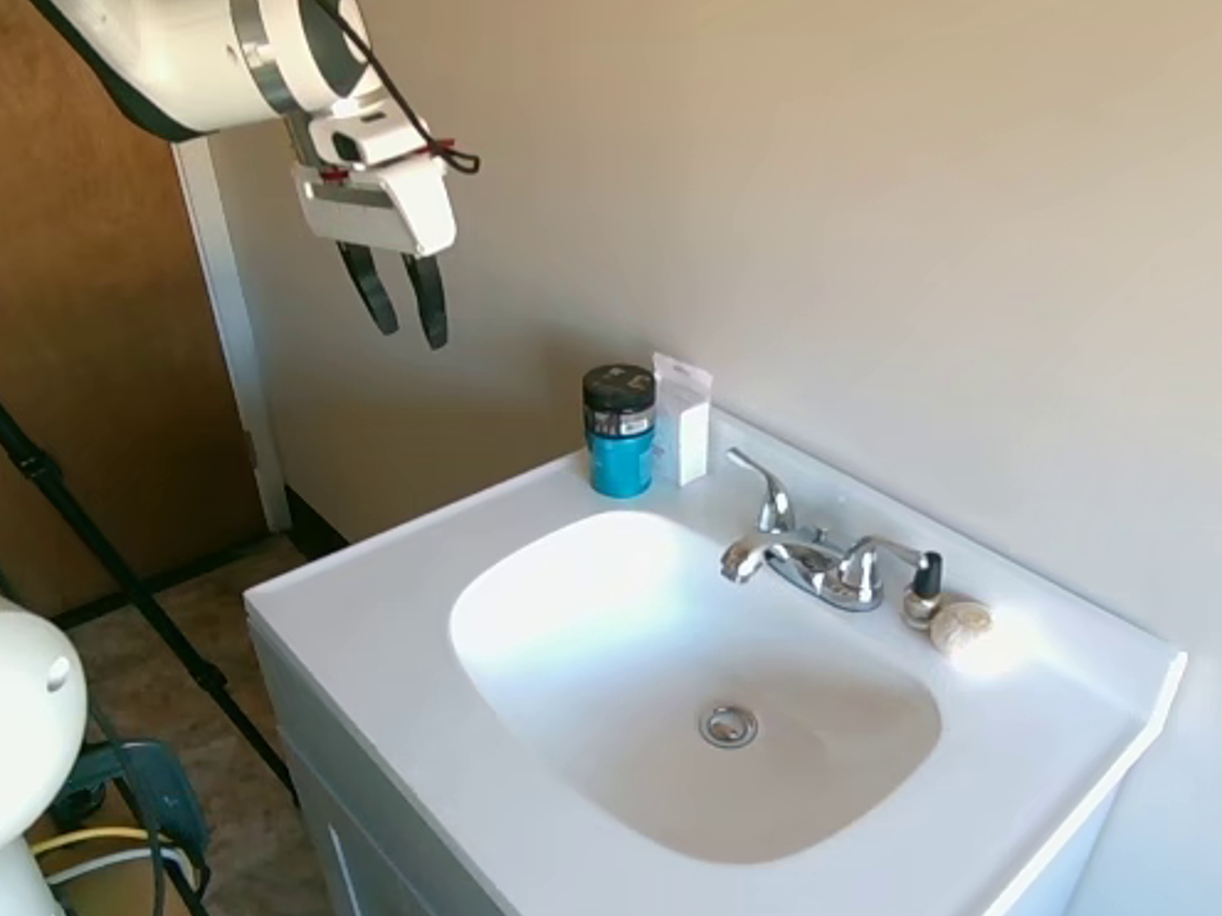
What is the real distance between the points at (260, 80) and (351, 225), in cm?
19.2
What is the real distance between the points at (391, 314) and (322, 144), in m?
0.194
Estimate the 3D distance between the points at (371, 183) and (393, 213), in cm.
3.0
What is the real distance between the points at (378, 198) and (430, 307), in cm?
10.2
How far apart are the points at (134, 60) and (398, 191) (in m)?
0.193
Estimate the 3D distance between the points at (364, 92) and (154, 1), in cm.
16.0
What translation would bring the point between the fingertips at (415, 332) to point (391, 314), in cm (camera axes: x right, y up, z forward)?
-3.0, 2.1, 2.0
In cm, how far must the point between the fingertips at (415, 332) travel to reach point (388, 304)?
4.5
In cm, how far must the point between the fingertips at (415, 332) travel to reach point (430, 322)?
5.6
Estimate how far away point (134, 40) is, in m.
0.630
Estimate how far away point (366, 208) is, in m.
0.823
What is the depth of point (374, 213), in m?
0.819
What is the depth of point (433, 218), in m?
0.790
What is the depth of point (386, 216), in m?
0.807
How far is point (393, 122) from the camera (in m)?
0.770
